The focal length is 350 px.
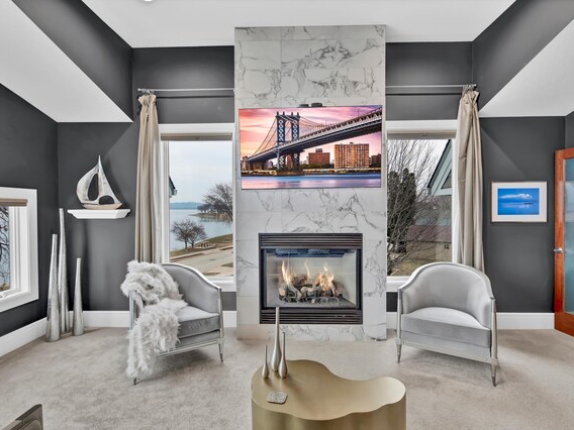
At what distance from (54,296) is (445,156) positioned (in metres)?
4.42

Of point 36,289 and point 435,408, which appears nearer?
point 435,408

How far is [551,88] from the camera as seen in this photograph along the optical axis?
3.27 metres

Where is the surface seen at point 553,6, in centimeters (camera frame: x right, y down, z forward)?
(208, -163, 272)

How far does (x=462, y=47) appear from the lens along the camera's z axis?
376cm

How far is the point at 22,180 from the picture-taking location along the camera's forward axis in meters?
3.43

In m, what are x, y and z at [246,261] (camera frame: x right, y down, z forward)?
(-0.42, 0.48, 3.59)

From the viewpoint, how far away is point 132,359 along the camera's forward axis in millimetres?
2624

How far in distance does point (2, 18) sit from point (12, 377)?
8.75 ft

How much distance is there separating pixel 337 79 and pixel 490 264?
258 centimetres

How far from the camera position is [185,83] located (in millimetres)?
3872

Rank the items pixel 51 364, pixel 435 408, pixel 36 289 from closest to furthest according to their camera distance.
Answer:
pixel 435 408 → pixel 51 364 → pixel 36 289

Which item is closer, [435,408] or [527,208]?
[435,408]

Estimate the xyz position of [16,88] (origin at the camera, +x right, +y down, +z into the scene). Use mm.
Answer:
(-2500, -1174, 3251)

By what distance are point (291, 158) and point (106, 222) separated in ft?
7.22

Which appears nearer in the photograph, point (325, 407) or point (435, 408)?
point (325, 407)

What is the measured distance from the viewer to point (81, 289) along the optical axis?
3897 mm

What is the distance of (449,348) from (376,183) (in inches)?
62.4

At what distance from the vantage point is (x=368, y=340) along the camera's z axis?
348 cm

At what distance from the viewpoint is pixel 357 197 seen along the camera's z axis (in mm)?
3521

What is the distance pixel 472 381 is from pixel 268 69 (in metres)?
3.28

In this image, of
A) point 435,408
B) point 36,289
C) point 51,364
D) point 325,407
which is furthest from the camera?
point 36,289

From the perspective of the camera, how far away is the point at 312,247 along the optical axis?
3555 mm
